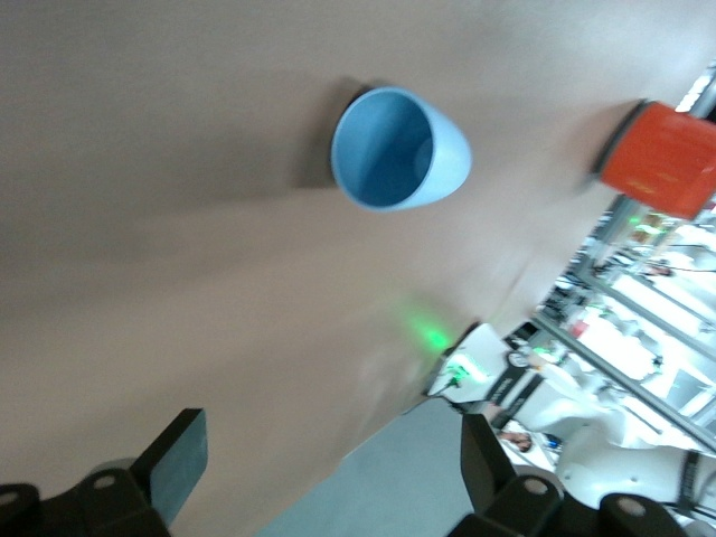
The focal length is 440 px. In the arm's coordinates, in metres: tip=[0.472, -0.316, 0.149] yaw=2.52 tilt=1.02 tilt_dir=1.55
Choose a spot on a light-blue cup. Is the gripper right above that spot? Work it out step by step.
Light-blue cup: at (401, 156)
Going straight down, the gripper lands at: (149, 229)
Gap right in the picture ≈ 0.195 m
Gap up in the picture ≈ -0.041 m, ignoring height (the point only appears above the landing spot because of the viewpoint)
Picture right, in the arm's axes = (cos(yaw), sin(yaw)) = (cos(2.52), sin(2.52)) = (-0.813, 0.582)
Picture up, in the arm's axes = (-sin(yaw), cos(yaw)) = (-0.582, -0.813)
Move = gap right × picture right + gap up × picture up = 0.195 × (-0.813, 0.582) + (-0.041) × (-0.582, -0.813) = (-0.135, 0.147) m
New position = tip + move = (0.472, -0.316) + (-0.135, 0.147) = (0.337, -0.169) m
Length of the move = √((-0.135)² + 0.147²) = 0.200 m
Lined up (within 0.02 m)? 0.200 ≥ 0.02, so no
